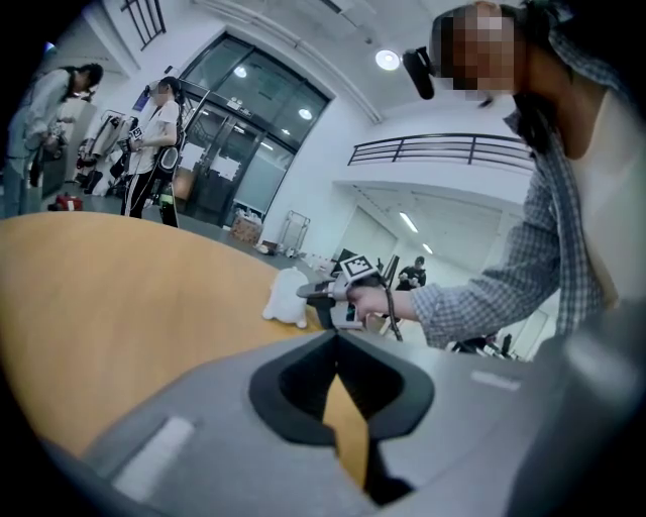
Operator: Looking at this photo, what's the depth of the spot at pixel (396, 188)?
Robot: About 262 centimetres.
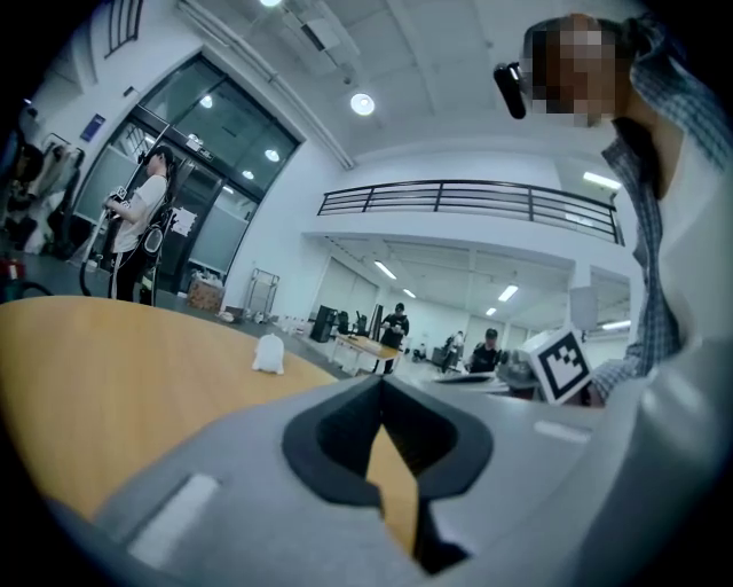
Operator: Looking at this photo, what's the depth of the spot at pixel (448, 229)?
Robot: About 231 centimetres.
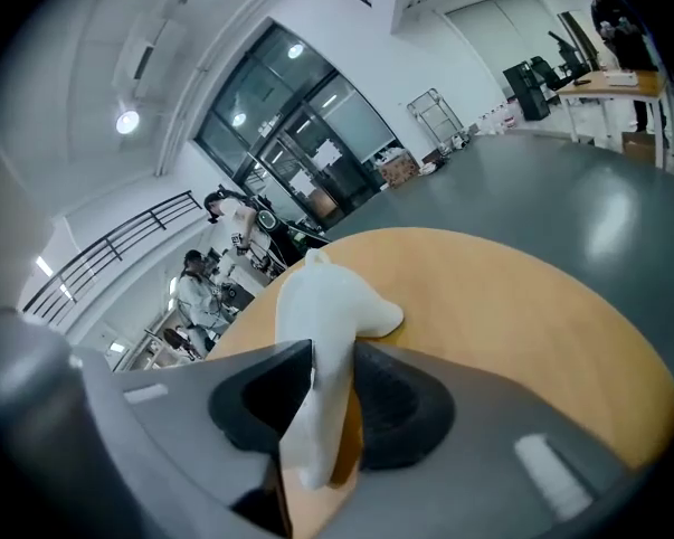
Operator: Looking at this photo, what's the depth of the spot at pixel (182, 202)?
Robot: About 315 centimetres.
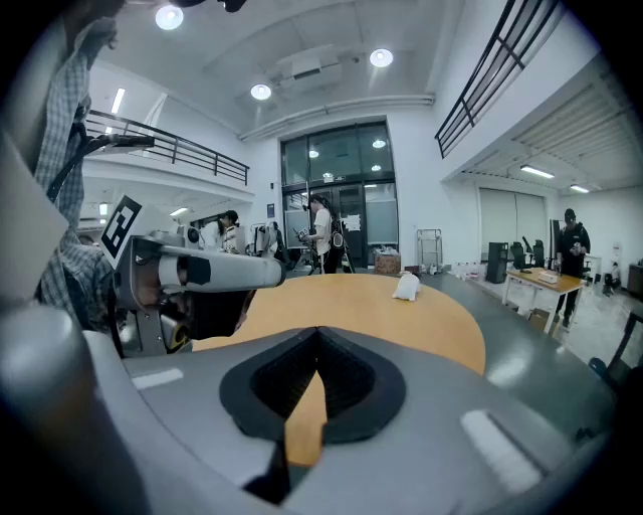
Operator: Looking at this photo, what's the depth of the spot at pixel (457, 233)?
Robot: About 289 centimetres.
